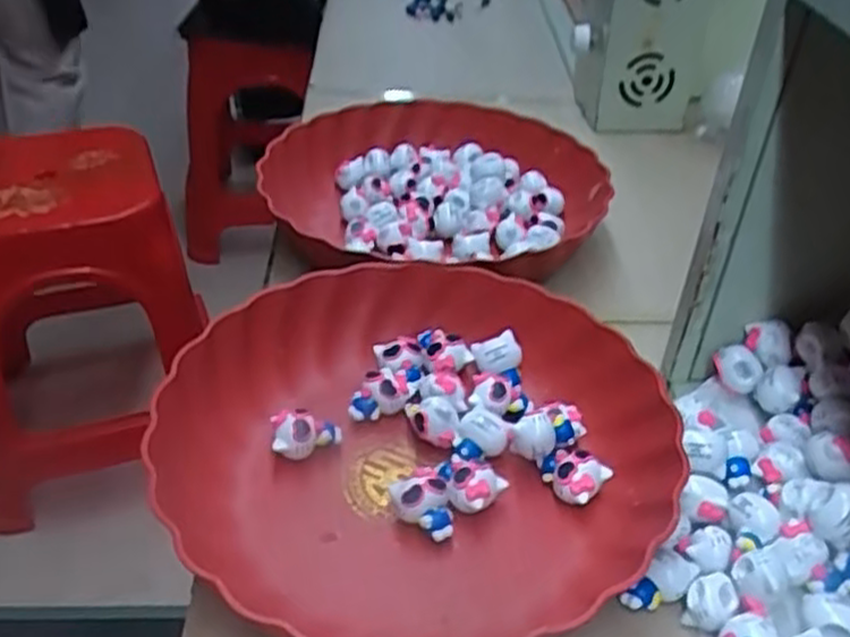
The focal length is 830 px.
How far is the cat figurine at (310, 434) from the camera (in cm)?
42.6
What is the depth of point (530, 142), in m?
0.581
